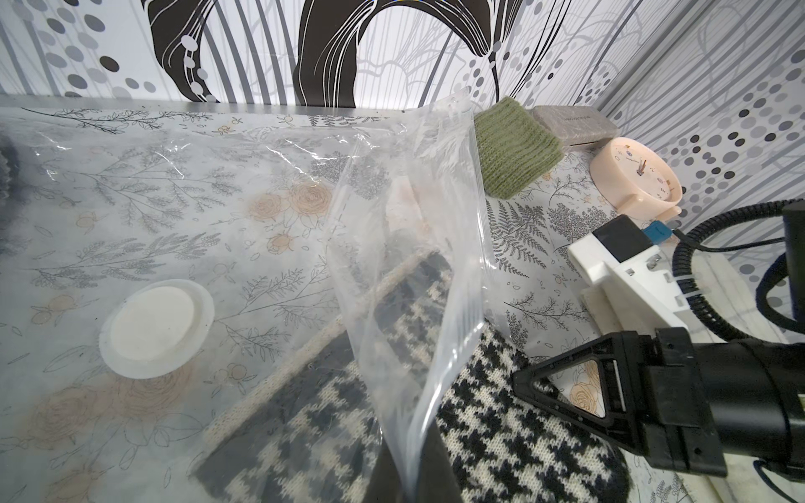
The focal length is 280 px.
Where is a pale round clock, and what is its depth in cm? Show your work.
Pixel: (635, 180)
Edges: (605, 146), (669, 219)
Apparent span = sqrt((669 - 605)^2 + (219 - 146)^2) = 97 px
Actual span: about 13.2 cm
Depth = focal length * actual span / apparent span = 280 * 13.2 / 97 = 38.1 cm
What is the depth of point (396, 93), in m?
0.385
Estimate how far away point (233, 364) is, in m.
0.195
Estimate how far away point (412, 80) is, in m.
0.378
